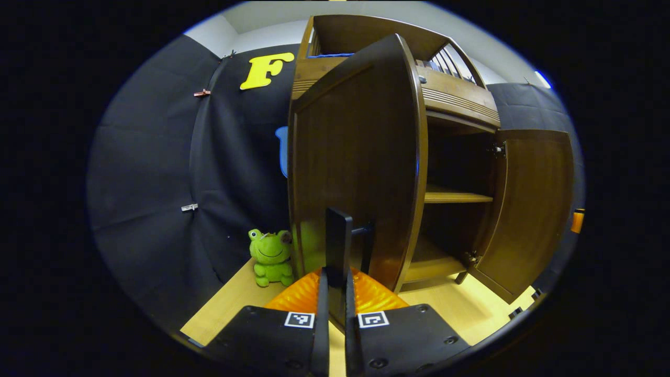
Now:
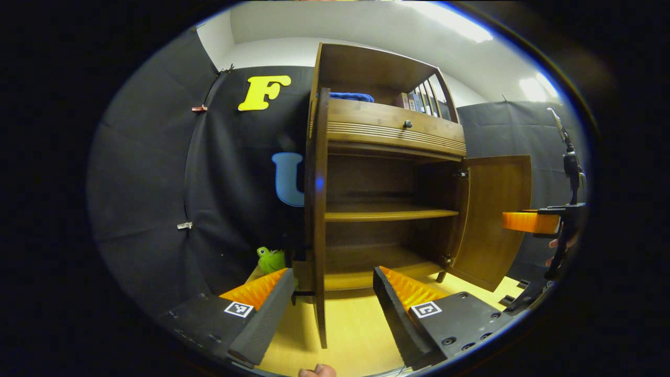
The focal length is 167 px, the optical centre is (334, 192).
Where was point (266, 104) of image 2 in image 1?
[268, 81]
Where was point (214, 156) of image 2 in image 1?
[219, 136]
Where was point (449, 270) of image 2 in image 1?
[472, 272]
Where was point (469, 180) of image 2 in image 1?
[506, 157]
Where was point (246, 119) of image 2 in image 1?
[248, 97]
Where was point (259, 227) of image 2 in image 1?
[265, 206]
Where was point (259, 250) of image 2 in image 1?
[251, 233]
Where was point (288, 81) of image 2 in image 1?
[290, 57]
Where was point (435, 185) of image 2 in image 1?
[464, 162]
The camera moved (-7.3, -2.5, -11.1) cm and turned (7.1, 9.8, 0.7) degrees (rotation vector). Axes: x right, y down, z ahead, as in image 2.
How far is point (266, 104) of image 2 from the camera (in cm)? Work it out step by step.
Same point in image 1: (268, 81)
Lens distortion: too large to triangulate
Depth by eye ≈ 74.2 cm
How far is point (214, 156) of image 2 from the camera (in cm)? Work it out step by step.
Same point in image 1: (219, 136)
Lens distortion: too large to triangulate
Depth by eye ≈ 70.2 cm
